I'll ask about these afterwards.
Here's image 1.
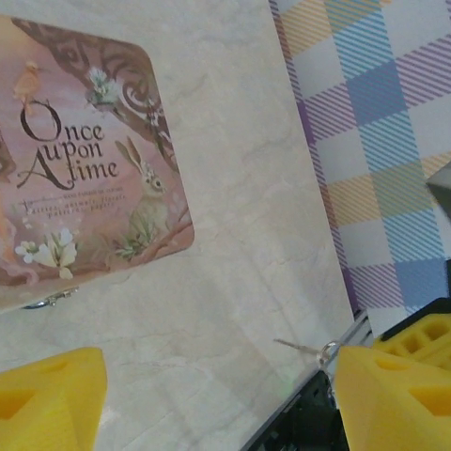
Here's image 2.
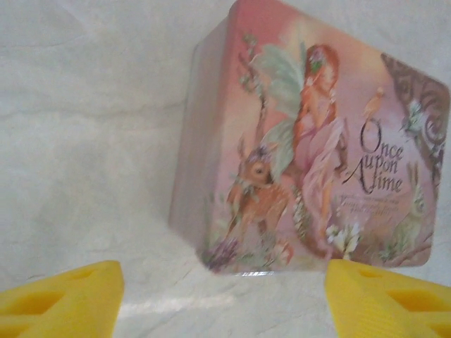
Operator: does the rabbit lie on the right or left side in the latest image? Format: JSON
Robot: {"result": "right"}
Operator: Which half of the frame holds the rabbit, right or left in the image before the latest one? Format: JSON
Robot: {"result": "left"}
